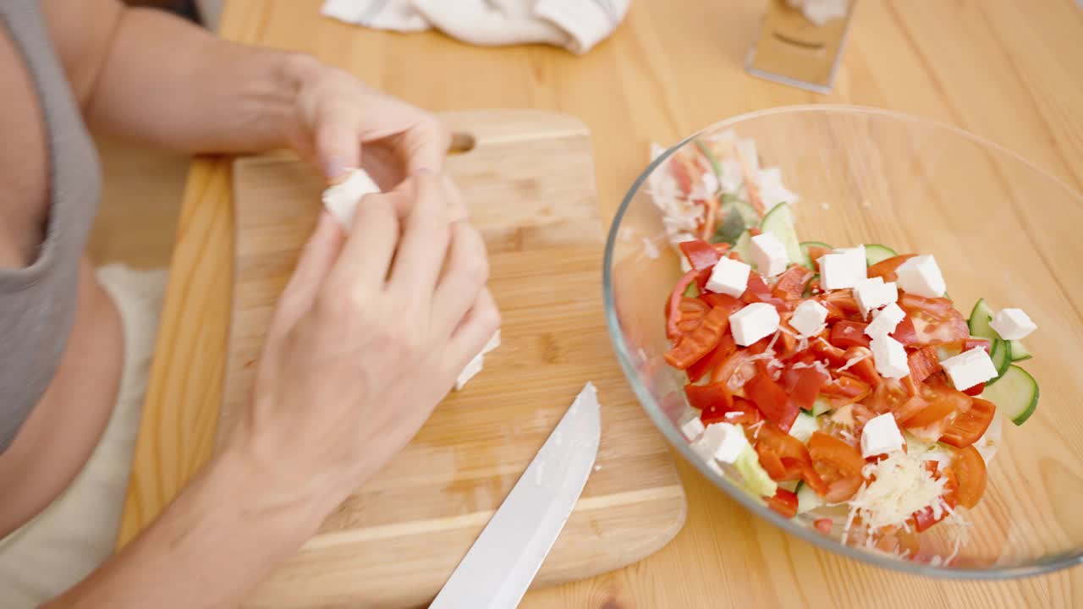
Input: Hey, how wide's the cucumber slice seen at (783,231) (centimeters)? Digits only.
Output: 3.4
